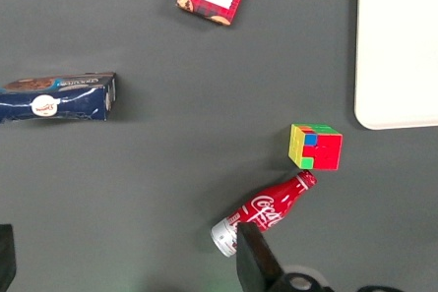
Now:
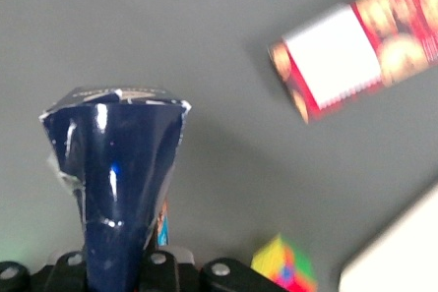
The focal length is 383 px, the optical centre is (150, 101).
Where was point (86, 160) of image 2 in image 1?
moved
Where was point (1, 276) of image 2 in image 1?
on the gripper
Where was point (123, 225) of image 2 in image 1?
moved
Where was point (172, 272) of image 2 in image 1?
on the gripper
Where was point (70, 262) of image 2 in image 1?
on the gripper
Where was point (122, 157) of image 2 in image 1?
moved
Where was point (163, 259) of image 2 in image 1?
on the gripper
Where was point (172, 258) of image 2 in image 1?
on the gripper
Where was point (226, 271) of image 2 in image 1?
on the gripper
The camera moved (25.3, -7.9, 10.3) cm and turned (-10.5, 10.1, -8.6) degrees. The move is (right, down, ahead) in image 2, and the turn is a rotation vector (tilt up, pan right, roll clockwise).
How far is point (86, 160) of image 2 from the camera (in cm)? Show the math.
Same point in image 1: it moved, so can't triangulate
Depth ≈ 10.4 cm
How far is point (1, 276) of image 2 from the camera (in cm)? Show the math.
Same point in image 1: it moves with the camera, so can't triangulate
Depth ≈ 10.7 cm
